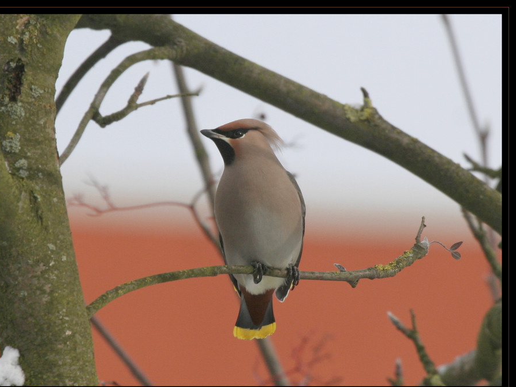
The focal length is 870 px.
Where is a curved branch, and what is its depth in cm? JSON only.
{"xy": [311, 107], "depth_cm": 80.4}
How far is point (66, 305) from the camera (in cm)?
60.0
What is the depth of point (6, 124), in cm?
62.1
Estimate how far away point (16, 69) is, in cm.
63.3
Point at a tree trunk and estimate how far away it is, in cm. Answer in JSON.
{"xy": [19, 190], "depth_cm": 60.7}
